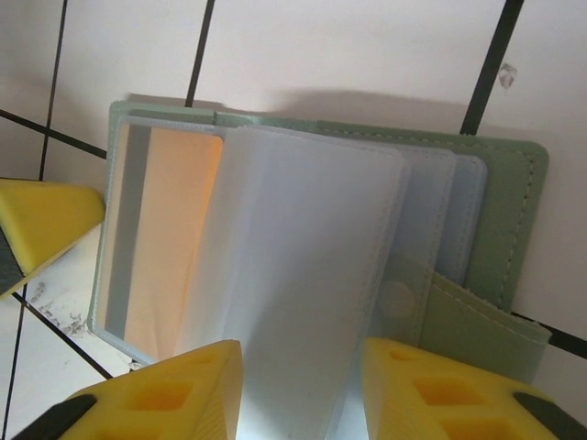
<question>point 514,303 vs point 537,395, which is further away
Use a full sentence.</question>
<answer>Of point 514,303 and point 537,395, the more remote from the camera is point 514,303.</answer>
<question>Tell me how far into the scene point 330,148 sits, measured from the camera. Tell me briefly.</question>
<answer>The scene depth at point 330,148 is 9.0 cm.</answer>
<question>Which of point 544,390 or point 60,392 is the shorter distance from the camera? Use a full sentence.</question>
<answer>Of point 544,390 and point 60,392, the camera is closer to point 544,390.</answer>
